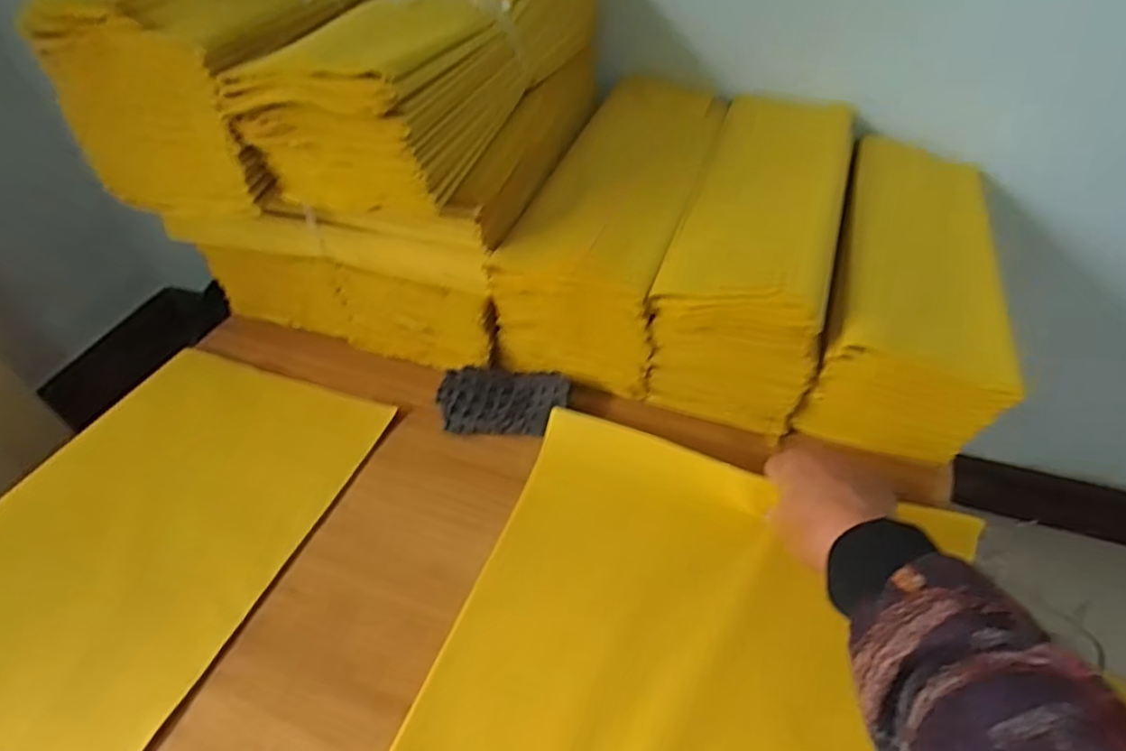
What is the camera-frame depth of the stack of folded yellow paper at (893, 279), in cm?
57.3
